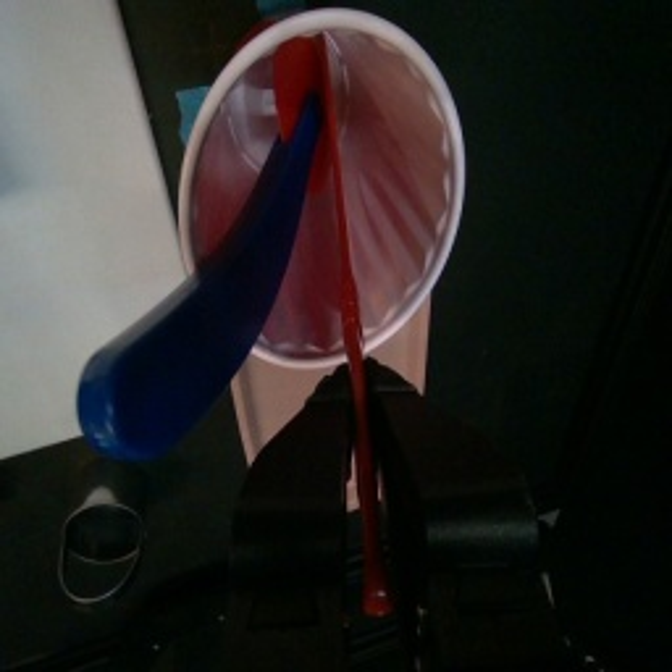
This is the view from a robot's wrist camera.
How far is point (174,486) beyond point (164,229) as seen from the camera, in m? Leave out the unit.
0.116
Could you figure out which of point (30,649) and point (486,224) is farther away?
point (30,649)
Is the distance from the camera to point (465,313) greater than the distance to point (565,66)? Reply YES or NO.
YES
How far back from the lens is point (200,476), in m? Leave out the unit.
0.368
